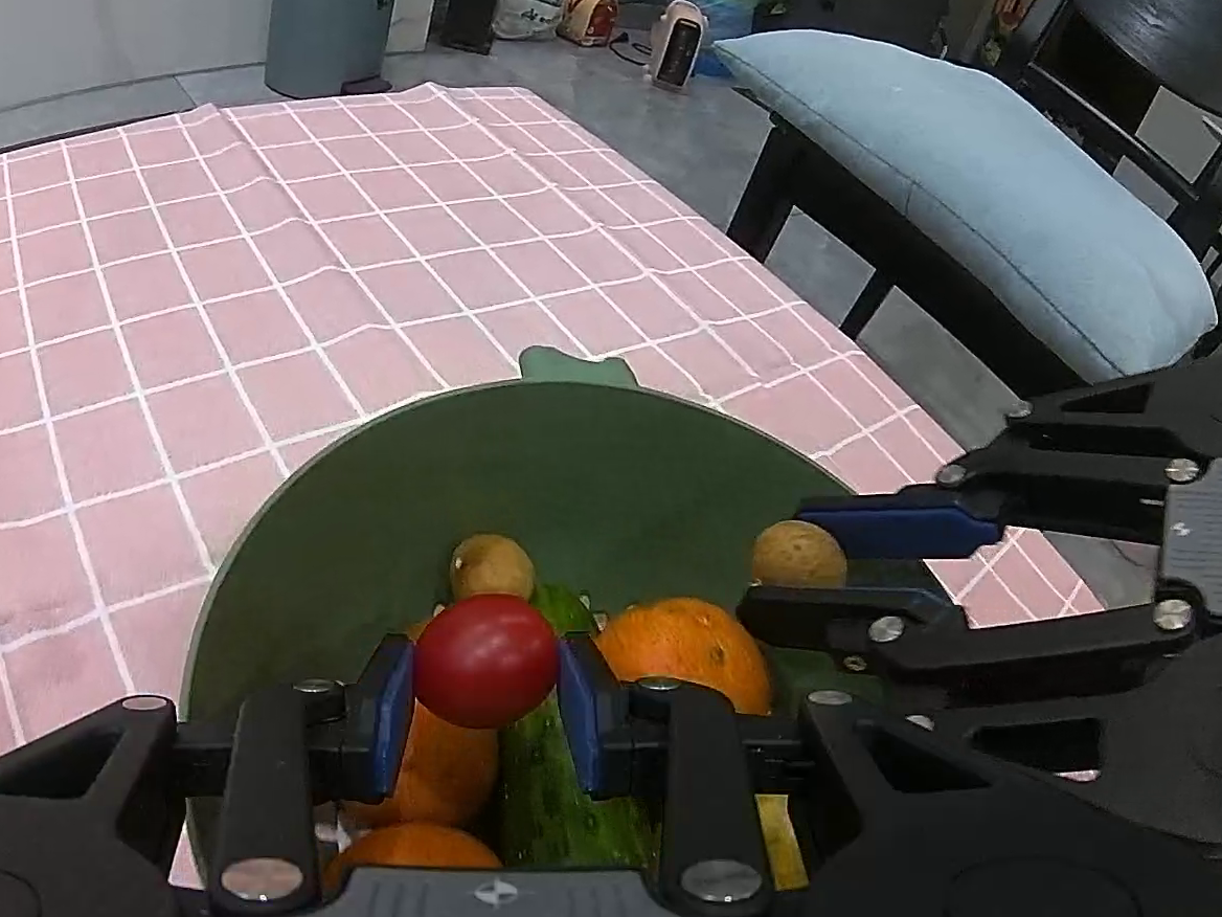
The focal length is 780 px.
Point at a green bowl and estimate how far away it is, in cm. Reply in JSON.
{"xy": [385, 500], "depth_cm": 19.9}
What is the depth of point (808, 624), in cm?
17.0
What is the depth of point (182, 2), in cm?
127.6
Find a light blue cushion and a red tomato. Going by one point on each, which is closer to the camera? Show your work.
Light blue cushion: pixel (960, 185), depth ~ 45.2 cm
Red tomato: pixel (488, 658), depth ~ 15.5 cm
Comparison: 15.5 < 45.2
Closer: red tomato
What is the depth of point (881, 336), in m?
1.283
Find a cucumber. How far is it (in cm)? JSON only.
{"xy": [552, 798], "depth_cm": 17.4}
